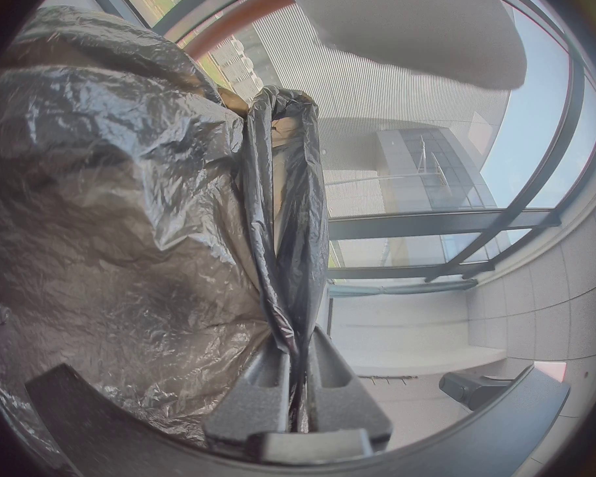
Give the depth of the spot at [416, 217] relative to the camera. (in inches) ~46.3 in.
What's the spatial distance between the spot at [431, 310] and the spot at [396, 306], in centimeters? ~75.4 cm.
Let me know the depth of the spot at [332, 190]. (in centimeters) ~108.2 cm.
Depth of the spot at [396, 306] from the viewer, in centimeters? ~295.0 cm.
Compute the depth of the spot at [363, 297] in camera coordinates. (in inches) ~126.4 in.
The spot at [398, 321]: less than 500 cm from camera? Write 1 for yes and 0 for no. 1
